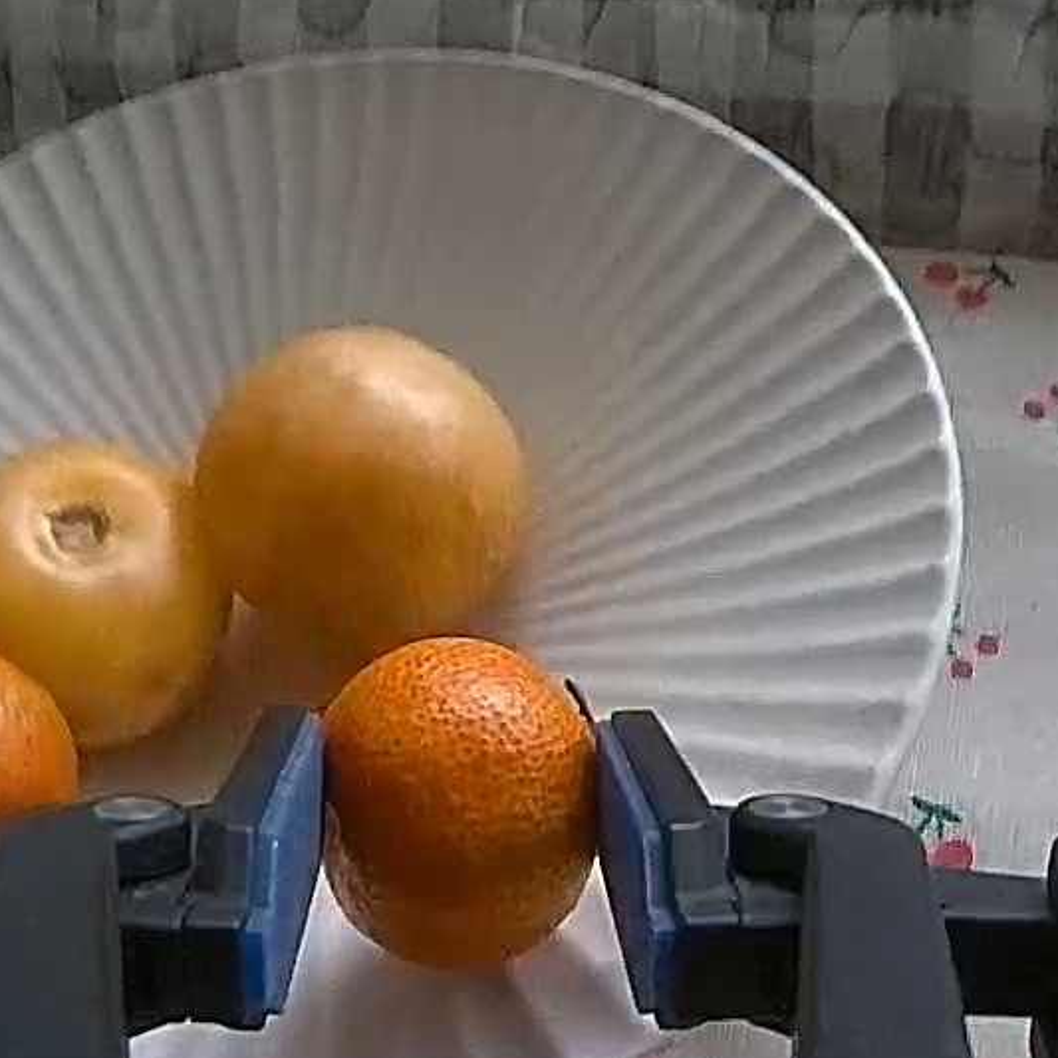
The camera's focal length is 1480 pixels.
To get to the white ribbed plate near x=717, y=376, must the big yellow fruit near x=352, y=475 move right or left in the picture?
right
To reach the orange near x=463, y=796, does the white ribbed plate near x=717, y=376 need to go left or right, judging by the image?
left
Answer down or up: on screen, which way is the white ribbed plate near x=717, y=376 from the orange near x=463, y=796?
up
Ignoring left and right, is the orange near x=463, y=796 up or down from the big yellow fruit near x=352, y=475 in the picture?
down
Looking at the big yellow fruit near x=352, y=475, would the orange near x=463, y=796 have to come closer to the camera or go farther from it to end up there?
farther
